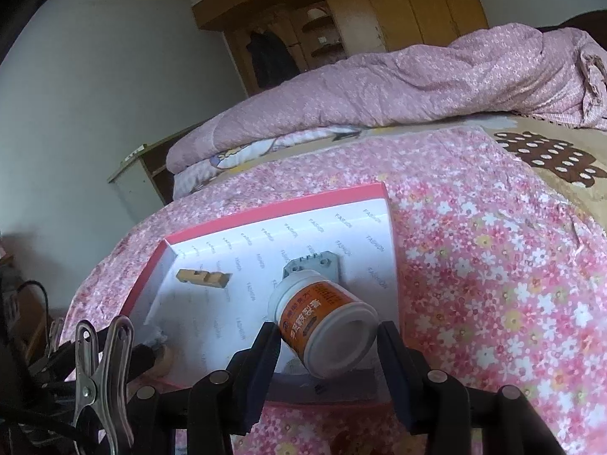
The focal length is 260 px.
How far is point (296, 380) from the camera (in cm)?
14.7
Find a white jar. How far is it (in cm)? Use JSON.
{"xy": [326, 320], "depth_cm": 9.9}
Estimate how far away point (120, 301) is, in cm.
29.3
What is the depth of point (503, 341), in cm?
12.1
